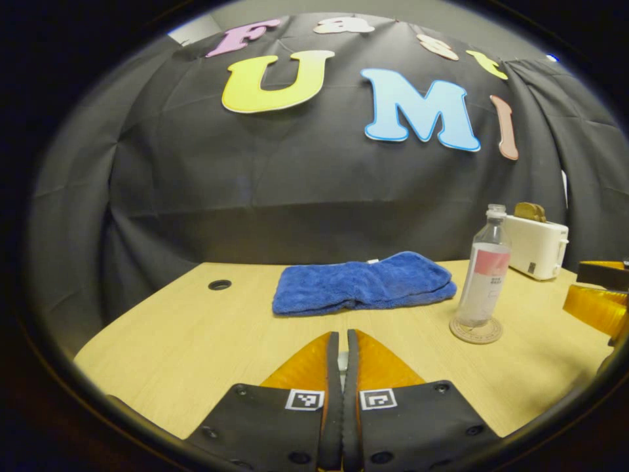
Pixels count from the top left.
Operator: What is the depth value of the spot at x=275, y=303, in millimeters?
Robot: roughly 343mm
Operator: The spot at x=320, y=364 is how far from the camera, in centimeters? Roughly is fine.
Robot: roughly 9cm
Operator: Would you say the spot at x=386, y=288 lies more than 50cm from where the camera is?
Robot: no
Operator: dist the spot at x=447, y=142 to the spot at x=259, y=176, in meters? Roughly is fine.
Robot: roughly 0.56m
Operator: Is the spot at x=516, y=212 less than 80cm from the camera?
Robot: yes
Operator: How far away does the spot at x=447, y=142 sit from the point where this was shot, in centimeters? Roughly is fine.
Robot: roughly 48cm
